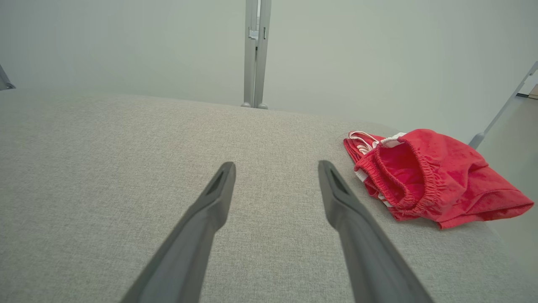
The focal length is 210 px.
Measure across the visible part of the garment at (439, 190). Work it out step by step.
Physical size ≈ 13.2 cm
Edge pixels: (437, 133), (441, 228)
Apparent size = √((441 − 437)² + (228 − 133)²) = 95 px
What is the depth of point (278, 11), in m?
0.592
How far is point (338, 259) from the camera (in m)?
0.230
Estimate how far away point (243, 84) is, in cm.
71.6
